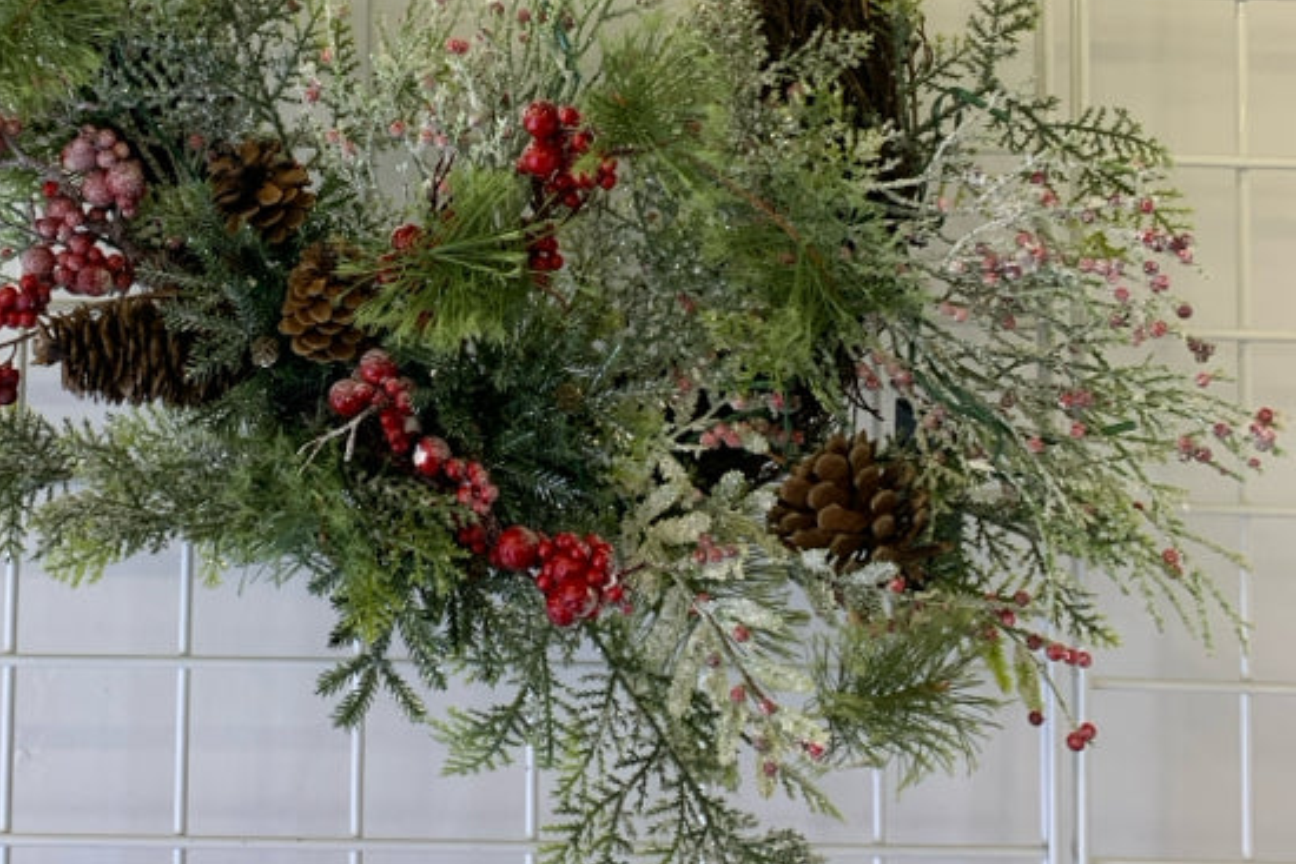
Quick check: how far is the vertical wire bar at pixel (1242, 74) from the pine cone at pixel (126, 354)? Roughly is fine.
22 inches

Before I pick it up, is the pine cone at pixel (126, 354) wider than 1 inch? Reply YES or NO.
YES

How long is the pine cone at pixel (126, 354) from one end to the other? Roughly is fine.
3 inches

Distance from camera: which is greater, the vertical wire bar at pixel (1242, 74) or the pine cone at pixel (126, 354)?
the vertical wire bar

